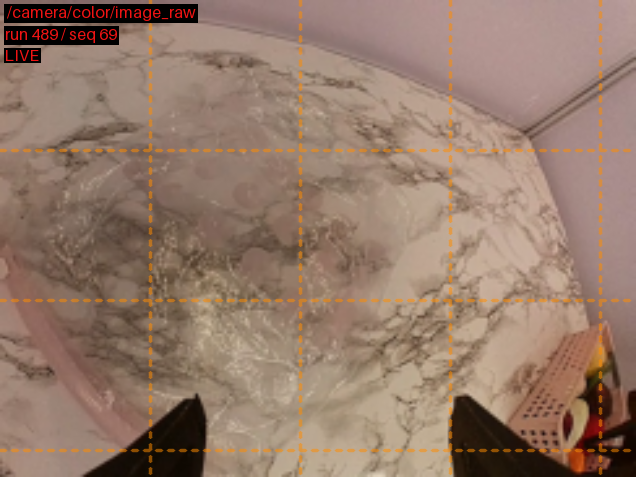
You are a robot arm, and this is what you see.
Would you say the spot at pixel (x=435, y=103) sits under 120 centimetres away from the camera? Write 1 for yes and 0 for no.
1

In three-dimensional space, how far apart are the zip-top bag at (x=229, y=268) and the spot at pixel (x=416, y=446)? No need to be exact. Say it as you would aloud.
Twenty-five centimetres

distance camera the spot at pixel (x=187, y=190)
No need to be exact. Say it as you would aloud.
Twenty-seven centimetres

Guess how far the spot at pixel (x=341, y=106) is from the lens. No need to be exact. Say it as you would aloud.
Forty centimetres

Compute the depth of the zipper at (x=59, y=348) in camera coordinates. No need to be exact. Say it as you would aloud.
Eighteen centimetres

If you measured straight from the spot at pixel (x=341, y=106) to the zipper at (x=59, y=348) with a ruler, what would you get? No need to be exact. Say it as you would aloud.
Thirty-nine centimetres

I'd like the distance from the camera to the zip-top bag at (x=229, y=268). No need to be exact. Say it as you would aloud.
Twenty-six centimetres

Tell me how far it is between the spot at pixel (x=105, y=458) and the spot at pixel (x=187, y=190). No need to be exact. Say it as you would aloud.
Twenty-two centimetres

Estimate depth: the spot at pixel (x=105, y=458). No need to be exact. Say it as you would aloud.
Seventeen centimetres

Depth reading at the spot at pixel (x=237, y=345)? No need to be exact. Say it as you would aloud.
Twenty-five centimetres

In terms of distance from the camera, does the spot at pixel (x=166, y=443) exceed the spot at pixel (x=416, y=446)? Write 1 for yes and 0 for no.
0

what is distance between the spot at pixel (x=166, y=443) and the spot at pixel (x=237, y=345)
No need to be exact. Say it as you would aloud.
Eighteen centimetres

